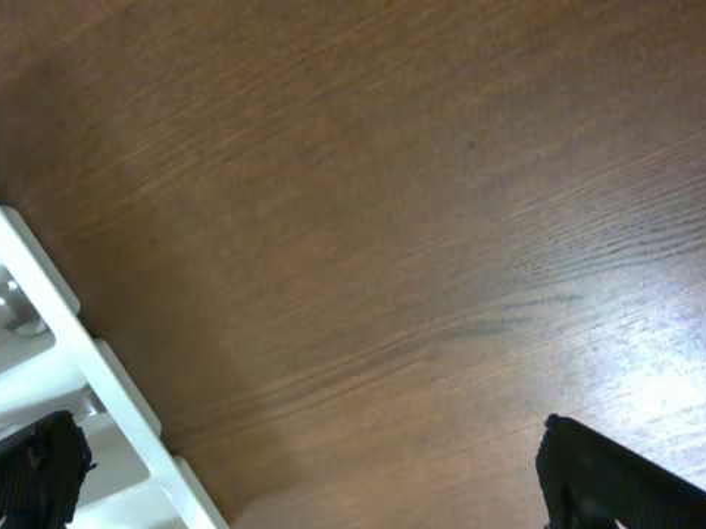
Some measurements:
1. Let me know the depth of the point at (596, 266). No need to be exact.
Estimated at 29 cm.
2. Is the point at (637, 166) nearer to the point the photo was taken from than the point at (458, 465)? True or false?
true
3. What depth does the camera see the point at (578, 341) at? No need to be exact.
That's 31 cm.
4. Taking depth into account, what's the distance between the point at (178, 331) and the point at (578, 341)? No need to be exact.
It comes to 26 cm.
